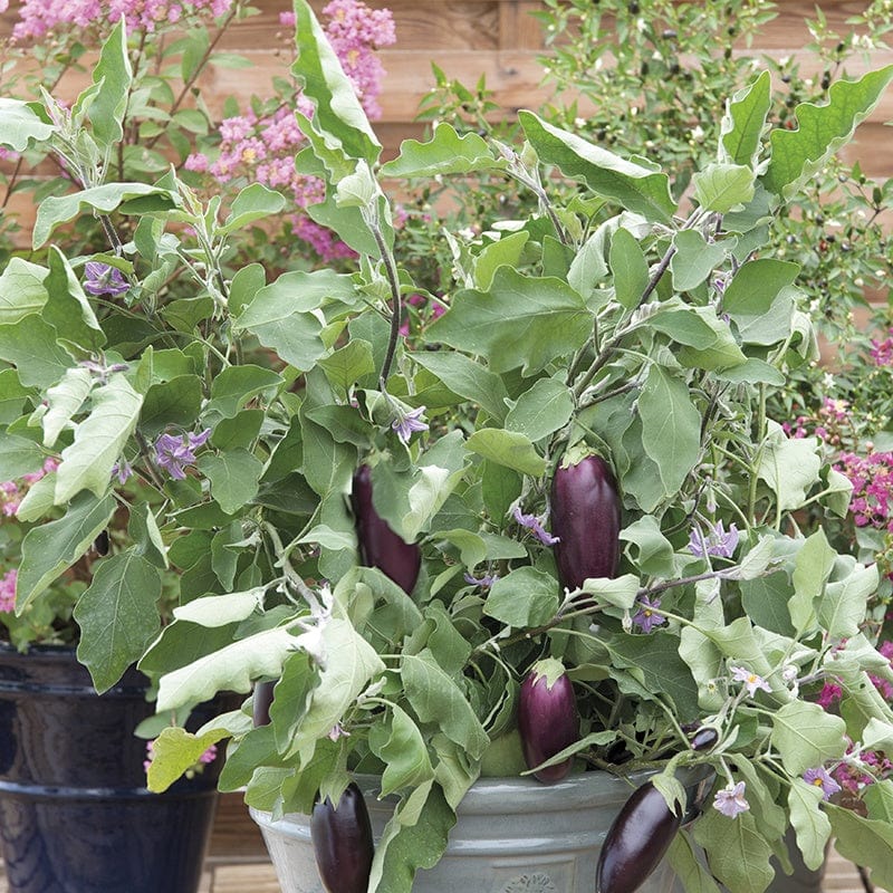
<question>how wide would u say the green leaf at (516,322) is</question>
<answer>0.3 feet</answer>
<question>What would a ruler say the purple aubergine fruit at (585,520) is, lengthwise?</question>
<answer>0.3 feet</answer>
<question>I want to know how far the green leaf at (516,322) is from the camera.</question>
<answer>5.1 feet</answer>
<question>How far apart are the green leaf at (516,322) and the purple aubergine fruit at (585,520) in real space, point to point?</question>
<answer>0.6 feet</answer>
